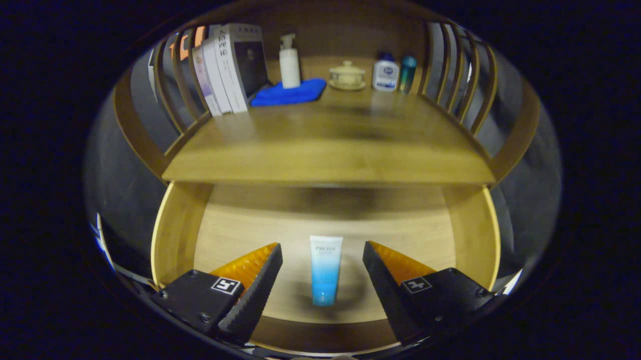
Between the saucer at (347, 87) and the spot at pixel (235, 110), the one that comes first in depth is the spot at pixel (235, 110).
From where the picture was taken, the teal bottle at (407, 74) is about 11.0 in away.
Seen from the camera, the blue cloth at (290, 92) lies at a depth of 10.6 in.
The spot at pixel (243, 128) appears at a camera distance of 8.3 in.
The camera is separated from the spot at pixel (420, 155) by 6.4 in.
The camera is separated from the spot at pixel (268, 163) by 6.2 in.
